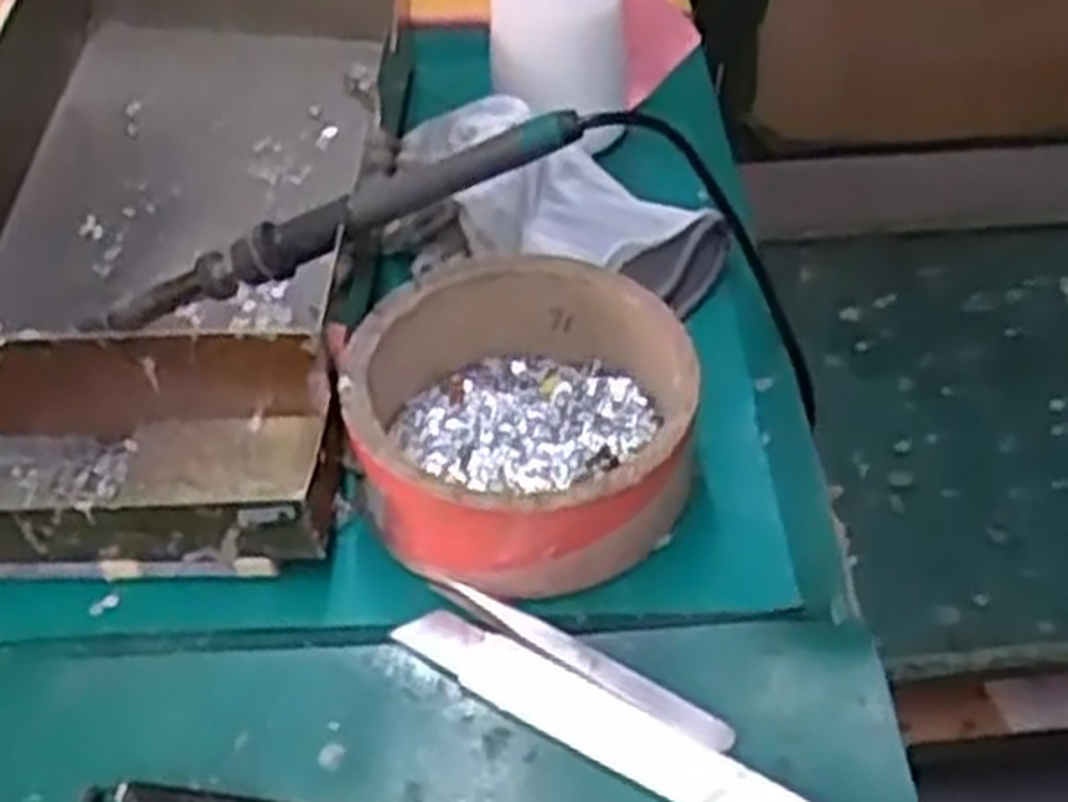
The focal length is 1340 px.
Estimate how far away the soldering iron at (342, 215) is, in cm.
49.8
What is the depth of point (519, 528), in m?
0.458
